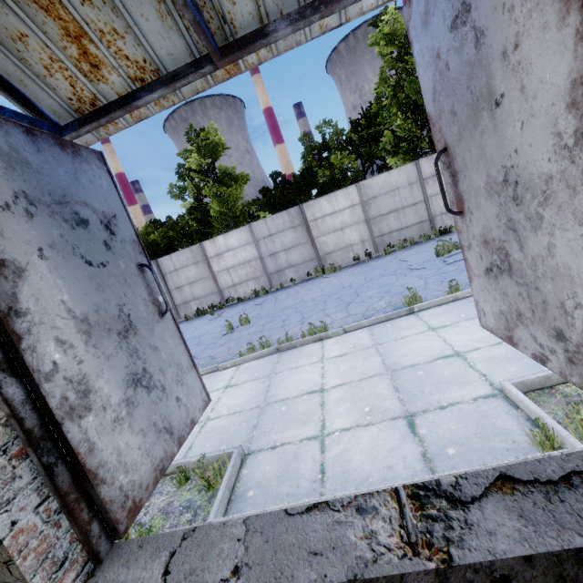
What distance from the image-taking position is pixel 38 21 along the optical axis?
186 centimetres

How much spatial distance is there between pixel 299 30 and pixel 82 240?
2.14 metres

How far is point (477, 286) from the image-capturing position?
2.01 meters

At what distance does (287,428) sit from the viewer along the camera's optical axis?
382 cm

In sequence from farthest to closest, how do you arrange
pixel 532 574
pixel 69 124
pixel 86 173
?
1. pixel 69 124
2. pixel 86 173
3. pixel 532 574

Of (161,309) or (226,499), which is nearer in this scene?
(161,309)

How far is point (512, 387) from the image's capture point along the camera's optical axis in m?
2.95

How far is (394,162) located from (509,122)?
19313mm

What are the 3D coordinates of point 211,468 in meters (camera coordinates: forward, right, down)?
(3.21, -0.88, 1.95)

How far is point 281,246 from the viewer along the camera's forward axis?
1542 cm

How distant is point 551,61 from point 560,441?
2.70 metres

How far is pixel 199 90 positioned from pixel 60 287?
196 cm

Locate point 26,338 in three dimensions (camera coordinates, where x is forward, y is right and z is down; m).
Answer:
(1.30, -1.18, 0.21)

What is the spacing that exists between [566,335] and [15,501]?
2.41 metres

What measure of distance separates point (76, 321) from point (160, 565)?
120cm

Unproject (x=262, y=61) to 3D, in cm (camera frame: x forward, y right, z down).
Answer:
(237, -23, -187)

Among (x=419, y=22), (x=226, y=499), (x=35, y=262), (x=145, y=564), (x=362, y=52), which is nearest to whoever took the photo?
(x=145, y=564)

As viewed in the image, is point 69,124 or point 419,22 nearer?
point 419,22

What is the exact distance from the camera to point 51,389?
4.35 feet

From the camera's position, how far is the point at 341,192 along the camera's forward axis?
14.3m

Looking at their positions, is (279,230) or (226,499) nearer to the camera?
(226,499)

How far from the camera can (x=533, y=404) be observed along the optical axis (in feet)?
8.75

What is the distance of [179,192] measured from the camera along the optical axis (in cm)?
1786
